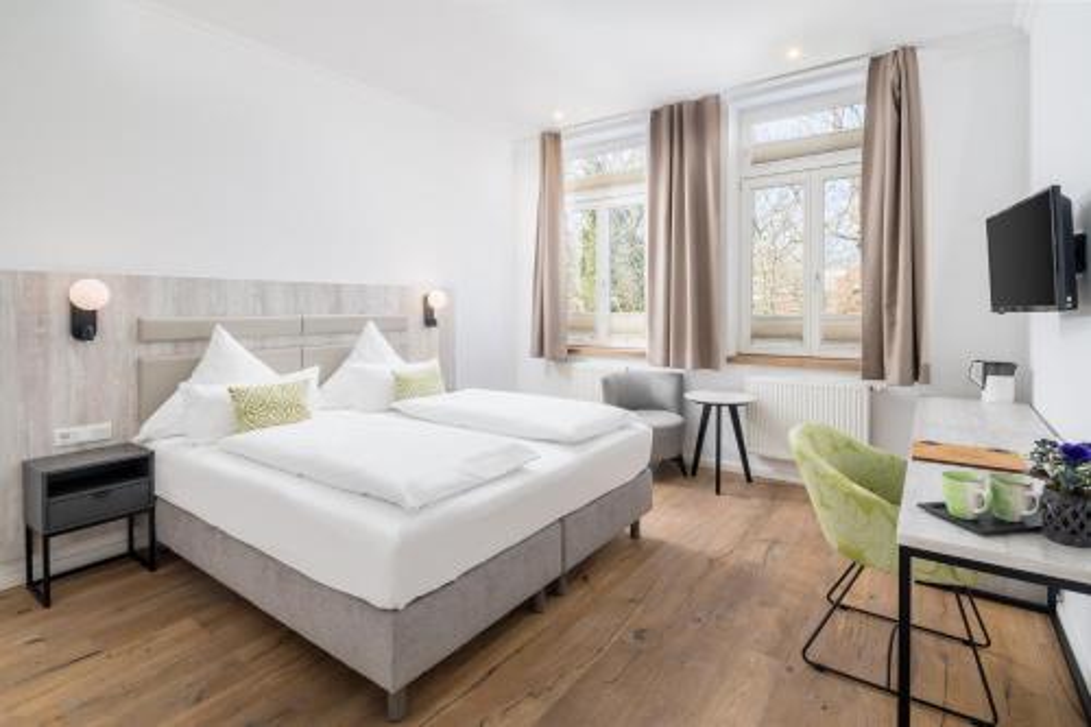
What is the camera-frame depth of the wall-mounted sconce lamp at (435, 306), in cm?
463.7
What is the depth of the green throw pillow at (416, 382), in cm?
387.5
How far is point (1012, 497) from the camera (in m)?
1.38
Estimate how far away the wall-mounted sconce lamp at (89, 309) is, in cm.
273.2
